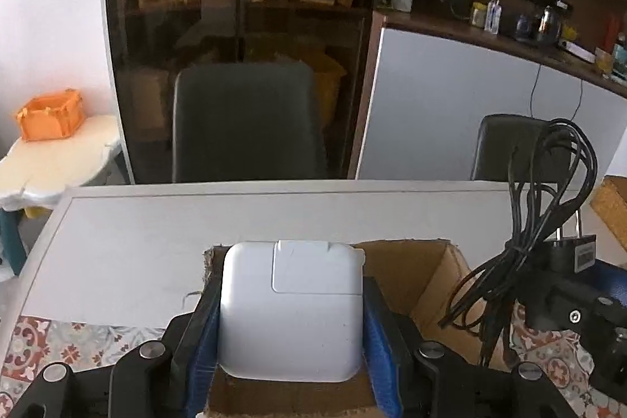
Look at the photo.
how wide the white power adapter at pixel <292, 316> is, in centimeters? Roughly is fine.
4cm
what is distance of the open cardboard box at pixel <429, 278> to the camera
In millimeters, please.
329mm
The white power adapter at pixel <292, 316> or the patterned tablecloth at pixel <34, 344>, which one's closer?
the white power adapter
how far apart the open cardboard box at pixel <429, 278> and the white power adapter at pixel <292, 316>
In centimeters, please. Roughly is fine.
28cm
